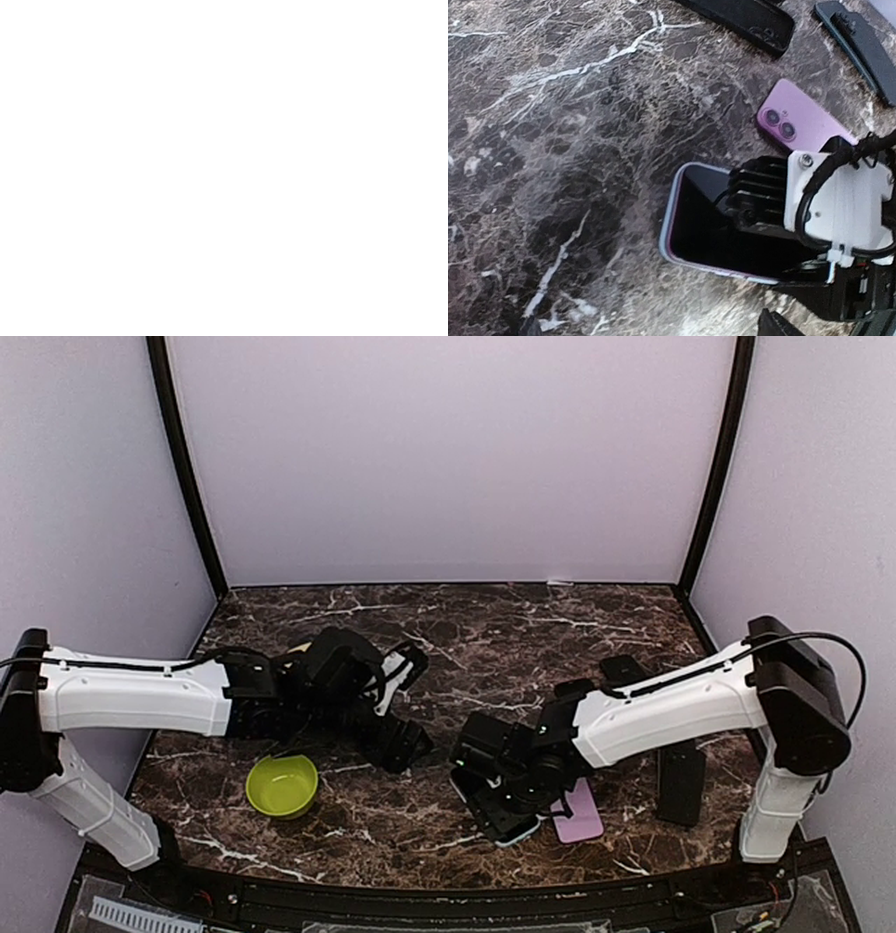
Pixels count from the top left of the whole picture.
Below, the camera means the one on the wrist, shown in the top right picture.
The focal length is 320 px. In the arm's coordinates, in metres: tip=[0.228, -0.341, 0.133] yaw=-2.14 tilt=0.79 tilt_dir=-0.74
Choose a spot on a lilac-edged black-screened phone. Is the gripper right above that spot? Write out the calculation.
Lilac-edged black-screened phone: at (710, 221)
Where the gripper would land: (618, 305)
Error right in the image ~ 0.064 m
Error up in the image ~ 0.059 m
Image right, in the arm's axes = (cos(yaw), sin(yaw)) = (cos(-2.14), sin(-2.14)) = (-0.539, -0.842)
Image up, in the arm's axes = (-sin(yaw), cos(yaw)) = (0.842, -0.539)
Move = error right * image right + error up * image up = 0.064 * (-0.539, -0.842) + 0.059 * (0.842, -0.539) = (0.015, -0.086) m
New position = tip + move = (0.228, -0.341) + (0.015, -0.086) = (0.243, -0.427) m
Distance to move = sqrt(0.015**2 + (-0.086)**2) = 0.087 m
Lined up (within 0.02 m)? 0.087 >= 0.02, so no
